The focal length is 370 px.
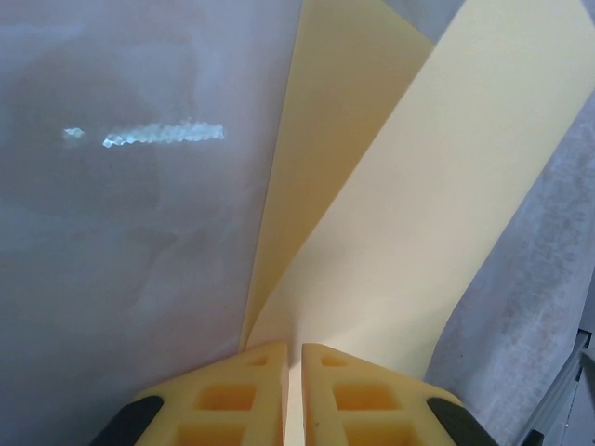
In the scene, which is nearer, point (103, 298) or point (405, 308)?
point (103, 298)

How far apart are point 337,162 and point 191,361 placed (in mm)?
56

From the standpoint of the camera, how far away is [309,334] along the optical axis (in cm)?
9.9

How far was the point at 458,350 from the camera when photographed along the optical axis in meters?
0.18

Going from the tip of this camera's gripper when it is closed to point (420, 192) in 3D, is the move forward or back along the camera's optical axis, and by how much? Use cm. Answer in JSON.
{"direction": "forward", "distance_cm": 2.6}

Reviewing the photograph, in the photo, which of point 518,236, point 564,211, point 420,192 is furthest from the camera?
point 564,211

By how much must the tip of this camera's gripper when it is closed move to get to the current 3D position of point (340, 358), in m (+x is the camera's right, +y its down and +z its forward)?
(0.010, -0.005, -0.014)

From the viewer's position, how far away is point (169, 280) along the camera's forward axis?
0.07 m

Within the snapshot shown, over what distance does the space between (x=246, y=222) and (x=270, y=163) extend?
13 mm

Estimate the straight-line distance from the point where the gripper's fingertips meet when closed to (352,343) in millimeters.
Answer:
28

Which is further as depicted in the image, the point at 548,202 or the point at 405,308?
the point at 548,202

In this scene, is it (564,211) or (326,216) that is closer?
(326,216)

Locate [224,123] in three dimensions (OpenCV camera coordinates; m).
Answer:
(-0.013, -0.019, 0.069)

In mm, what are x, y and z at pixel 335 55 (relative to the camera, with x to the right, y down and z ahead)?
(10, -39, 82)

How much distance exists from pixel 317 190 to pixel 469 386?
180mm

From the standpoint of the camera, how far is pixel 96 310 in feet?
0.20

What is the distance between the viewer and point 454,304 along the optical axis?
162 millimetres

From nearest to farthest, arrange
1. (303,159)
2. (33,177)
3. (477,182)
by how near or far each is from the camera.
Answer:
(33,177)
(303,159)
(477,182)

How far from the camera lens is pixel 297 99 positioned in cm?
7.8

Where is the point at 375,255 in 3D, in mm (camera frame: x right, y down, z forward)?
(25, 9, 111)

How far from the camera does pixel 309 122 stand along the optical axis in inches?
3.21

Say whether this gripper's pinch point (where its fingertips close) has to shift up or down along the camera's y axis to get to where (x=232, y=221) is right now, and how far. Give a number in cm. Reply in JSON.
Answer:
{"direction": "up", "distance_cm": 3.5}

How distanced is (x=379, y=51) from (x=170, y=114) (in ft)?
0.19

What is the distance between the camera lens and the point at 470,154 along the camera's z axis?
0.451 ft

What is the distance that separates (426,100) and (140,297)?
95 mm

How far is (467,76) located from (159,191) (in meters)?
0.11

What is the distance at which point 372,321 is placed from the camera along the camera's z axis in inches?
4.65
